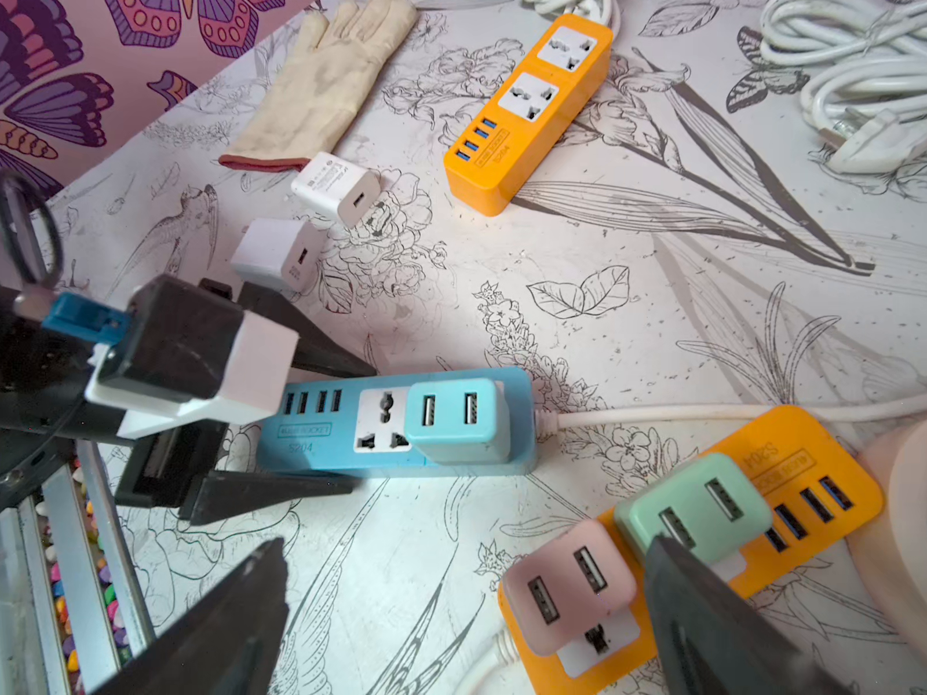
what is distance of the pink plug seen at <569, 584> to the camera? 0.129 meters.
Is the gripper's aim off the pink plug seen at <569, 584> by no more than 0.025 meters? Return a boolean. False
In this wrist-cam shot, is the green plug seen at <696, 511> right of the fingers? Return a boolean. True
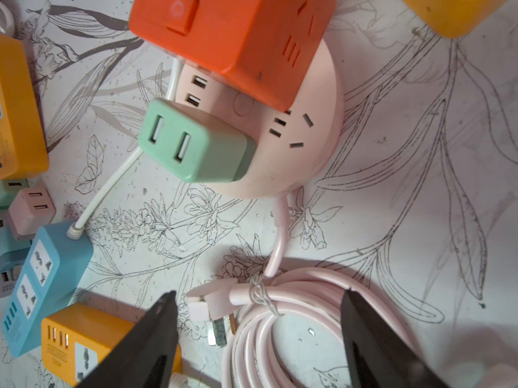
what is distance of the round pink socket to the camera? 0.124 meters.
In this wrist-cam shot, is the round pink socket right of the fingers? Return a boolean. True
